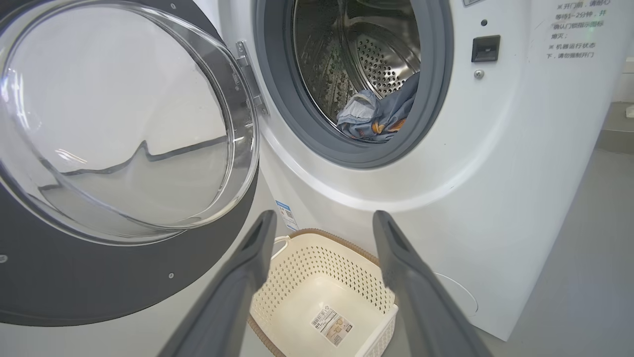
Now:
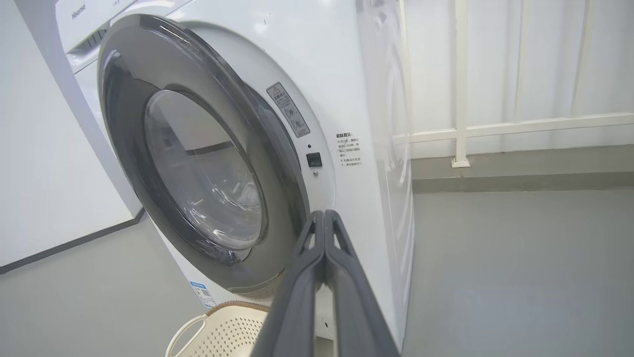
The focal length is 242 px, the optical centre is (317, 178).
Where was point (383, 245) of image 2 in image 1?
[570, 207]
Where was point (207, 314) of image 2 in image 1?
[290, 236]
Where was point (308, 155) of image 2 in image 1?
[476, 41]
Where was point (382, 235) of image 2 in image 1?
[578, 191]
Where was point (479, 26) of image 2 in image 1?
out of view
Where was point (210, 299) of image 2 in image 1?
[292, 221]
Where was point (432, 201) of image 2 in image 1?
hidden
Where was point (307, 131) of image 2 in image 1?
out of view
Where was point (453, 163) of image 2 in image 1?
[632, 115]
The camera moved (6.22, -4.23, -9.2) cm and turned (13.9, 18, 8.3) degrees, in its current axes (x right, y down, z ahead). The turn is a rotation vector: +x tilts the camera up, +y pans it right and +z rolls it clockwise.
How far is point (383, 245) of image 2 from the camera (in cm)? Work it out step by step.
In image 1: (570, 207)
Lens distortion: too large to triangulate
Depth by eye ~ 34.8 cm
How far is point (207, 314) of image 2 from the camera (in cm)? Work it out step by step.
In image 1: (290, 236)
Lens distortion: small
With the camera's turn undone = (290, 236) rotated by (-13.9, -18, -8.3) degrees = (216, 323)
Disparity in x = 216 - 207 = 9 px, too small to triangulate
Depth by eye ~ 52.7 cm
